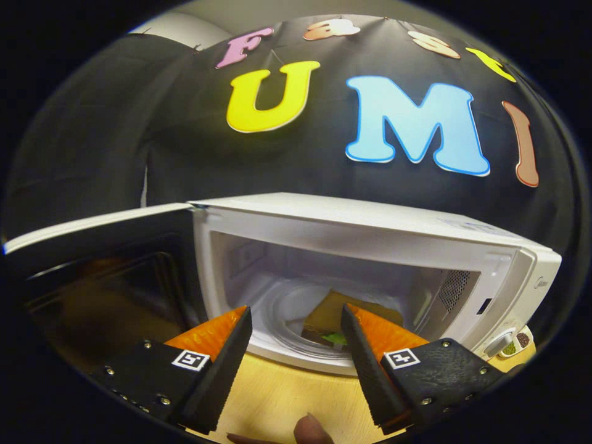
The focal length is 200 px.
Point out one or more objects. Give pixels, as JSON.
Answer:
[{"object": "wooden table", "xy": [280, 394]}]

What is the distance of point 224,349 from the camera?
79 millimetres

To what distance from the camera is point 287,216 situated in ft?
0.533

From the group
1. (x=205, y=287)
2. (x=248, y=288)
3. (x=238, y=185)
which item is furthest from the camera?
(x=238, y=185)

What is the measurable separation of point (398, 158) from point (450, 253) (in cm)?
34.3

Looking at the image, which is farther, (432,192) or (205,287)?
(432,192)

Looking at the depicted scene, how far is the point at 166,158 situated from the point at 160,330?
763 millimetres

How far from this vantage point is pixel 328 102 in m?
0.425

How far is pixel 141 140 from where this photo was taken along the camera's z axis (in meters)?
0.639

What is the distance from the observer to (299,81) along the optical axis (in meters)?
0.442

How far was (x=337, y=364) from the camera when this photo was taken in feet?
0.610

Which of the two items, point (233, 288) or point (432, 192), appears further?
point (432, 192)

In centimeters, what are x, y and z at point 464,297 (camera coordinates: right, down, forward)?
(15.5, 7.7, 12.4)

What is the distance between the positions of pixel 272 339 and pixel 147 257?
0.677 feet

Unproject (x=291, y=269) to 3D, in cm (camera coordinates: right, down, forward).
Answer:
(-0.9, 12.2, 44.4)

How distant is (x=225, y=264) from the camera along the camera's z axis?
0.252 metres

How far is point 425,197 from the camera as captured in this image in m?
0.374

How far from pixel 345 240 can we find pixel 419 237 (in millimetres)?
57
